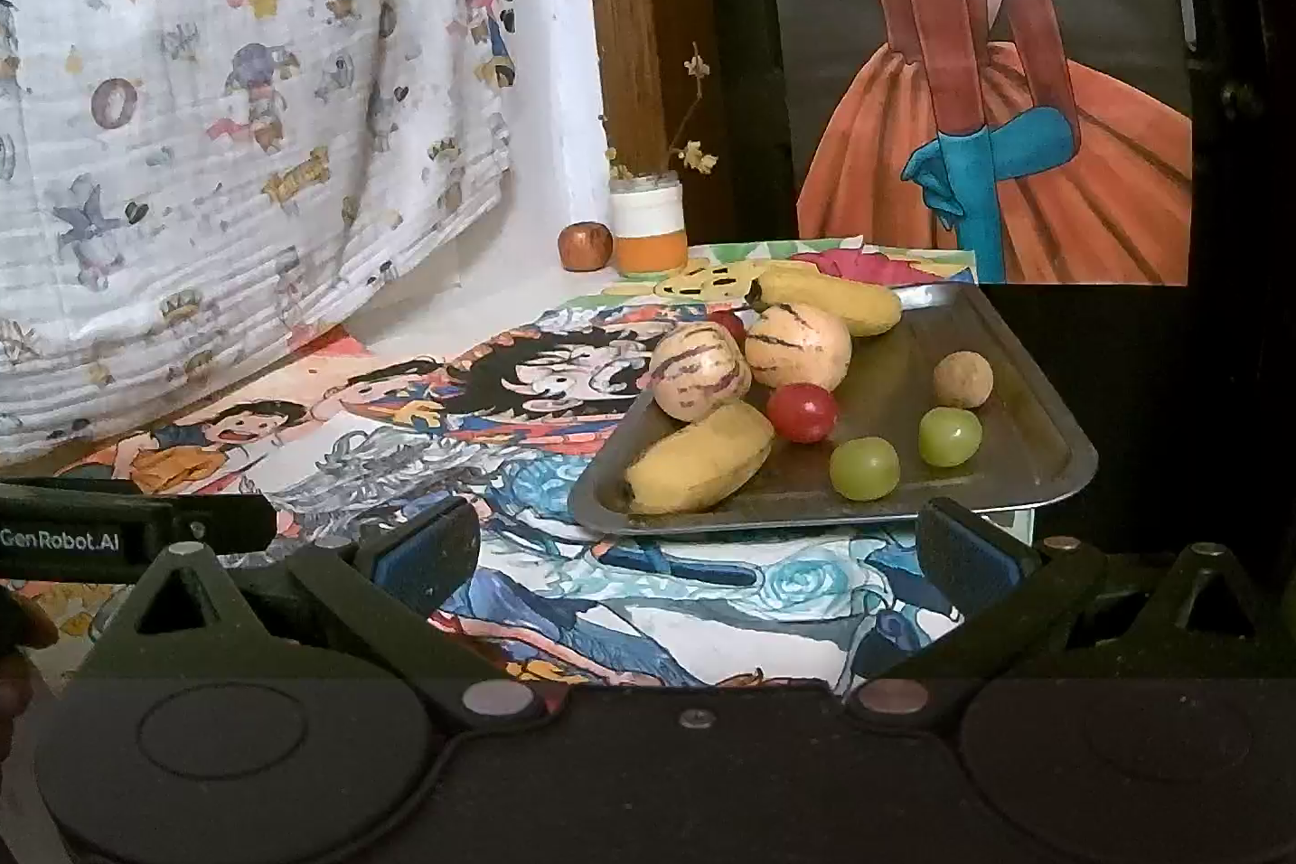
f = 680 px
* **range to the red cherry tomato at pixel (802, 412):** 11.6 inches
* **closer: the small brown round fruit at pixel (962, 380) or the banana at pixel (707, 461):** the banana
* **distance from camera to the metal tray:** 9.6 inches
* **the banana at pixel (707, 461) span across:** 1.2 inches
